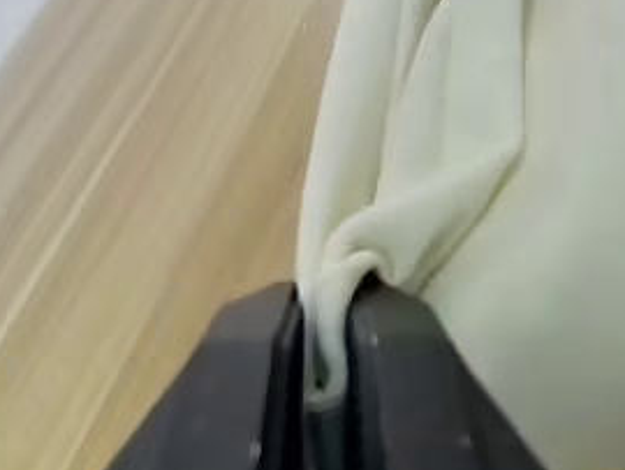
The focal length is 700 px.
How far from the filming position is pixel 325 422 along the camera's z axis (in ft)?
0.271

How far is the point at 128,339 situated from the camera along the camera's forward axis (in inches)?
10.14

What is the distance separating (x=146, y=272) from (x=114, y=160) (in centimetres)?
10.5

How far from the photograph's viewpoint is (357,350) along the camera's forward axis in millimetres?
77

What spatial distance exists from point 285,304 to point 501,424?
2.9 cm

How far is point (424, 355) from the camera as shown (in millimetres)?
75

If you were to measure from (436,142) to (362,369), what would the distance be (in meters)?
0.057

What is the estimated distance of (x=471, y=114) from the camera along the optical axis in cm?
12.5

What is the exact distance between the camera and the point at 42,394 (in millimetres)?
273

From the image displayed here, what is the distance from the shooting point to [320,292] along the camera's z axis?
90 mm

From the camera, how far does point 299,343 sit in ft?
0.268

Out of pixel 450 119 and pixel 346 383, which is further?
pixel 450 119

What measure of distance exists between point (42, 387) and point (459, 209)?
0.220 m

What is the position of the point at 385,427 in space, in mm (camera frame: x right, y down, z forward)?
(7, 18, 66)

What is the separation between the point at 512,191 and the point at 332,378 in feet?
0.169

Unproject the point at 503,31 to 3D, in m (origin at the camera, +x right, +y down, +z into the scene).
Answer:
(0.039, -0.041, 0.141)

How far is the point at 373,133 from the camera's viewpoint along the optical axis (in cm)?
11.9

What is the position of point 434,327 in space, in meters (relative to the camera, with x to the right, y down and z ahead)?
(0.014, 0.011, 0.081)

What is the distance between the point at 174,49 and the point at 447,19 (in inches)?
10.98
